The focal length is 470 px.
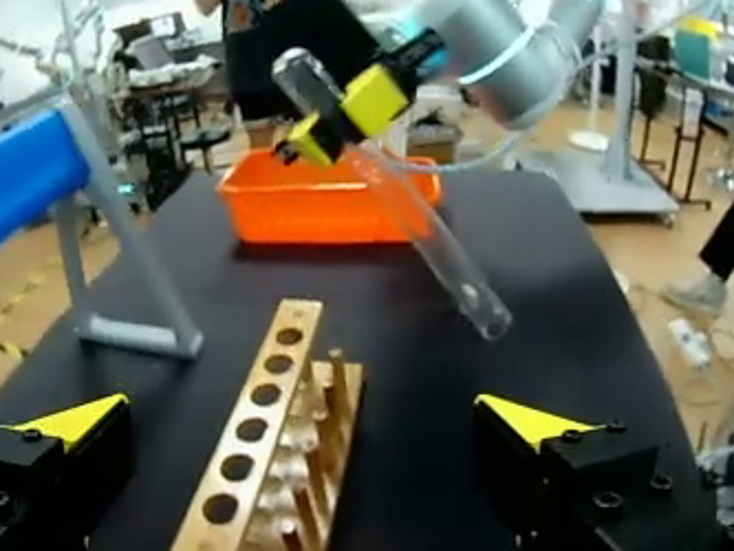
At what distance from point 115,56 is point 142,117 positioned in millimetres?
535

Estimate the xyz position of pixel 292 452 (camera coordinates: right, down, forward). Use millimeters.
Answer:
(-55, 141, 349)

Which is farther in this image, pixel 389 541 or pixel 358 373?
pixel 358 373

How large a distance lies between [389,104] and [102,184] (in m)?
0.273

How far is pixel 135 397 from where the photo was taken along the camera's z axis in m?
0.408

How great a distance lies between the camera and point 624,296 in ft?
1.631

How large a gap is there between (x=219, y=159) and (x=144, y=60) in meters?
1.080

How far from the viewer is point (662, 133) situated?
337.1 centimetres

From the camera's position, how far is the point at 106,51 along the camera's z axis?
258.5 cm

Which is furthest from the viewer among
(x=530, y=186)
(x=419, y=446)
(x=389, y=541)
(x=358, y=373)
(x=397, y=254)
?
(x=530, y=186)

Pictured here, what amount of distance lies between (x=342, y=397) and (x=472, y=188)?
49.1 centimetres

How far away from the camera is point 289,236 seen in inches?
24.87

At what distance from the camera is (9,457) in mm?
58

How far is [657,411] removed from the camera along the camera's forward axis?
357 mm

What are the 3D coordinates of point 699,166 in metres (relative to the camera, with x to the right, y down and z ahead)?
(2.553, -0.727, 2.816)

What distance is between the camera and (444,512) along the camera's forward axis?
311mm

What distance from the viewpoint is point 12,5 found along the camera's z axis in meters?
3.470

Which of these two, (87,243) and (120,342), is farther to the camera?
(87,243)

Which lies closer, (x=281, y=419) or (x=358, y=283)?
(x=281, y=419)

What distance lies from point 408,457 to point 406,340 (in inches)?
5.46

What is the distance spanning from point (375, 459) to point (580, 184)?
2338 millimetres

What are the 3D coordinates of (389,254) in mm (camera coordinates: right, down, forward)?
(28, -26, 601)

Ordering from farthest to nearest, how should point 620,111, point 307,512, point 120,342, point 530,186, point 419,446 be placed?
point 620,111 → point 530,186 → point 120,342 → point 419,446 → point 307,512
